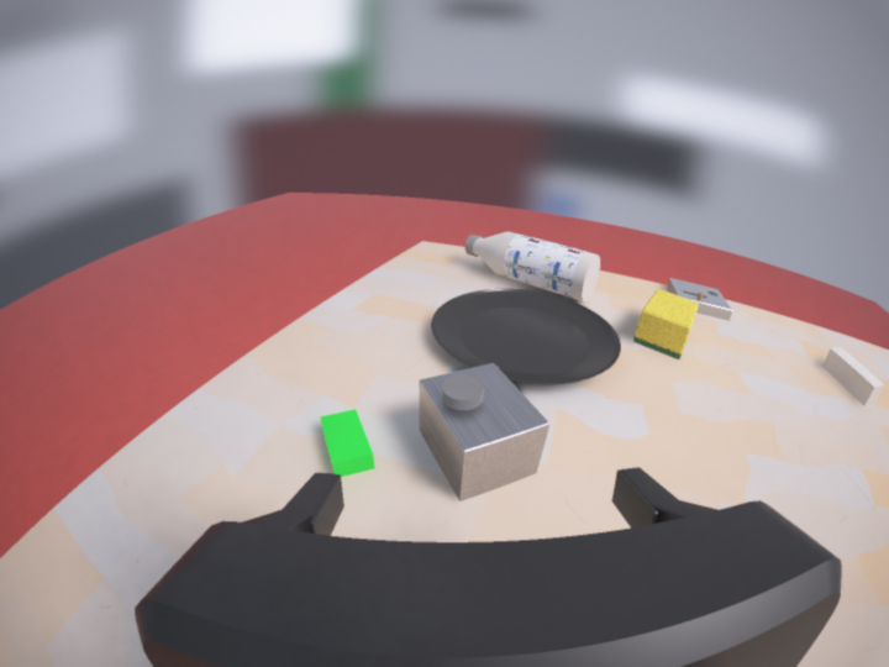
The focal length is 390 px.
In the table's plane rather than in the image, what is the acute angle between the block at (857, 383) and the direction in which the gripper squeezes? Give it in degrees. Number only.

88

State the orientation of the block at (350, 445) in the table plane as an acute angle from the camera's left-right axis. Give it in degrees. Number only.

66

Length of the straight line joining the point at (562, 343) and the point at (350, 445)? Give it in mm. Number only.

230

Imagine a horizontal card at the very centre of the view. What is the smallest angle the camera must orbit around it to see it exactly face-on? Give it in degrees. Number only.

61

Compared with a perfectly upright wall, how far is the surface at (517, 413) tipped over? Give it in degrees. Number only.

90

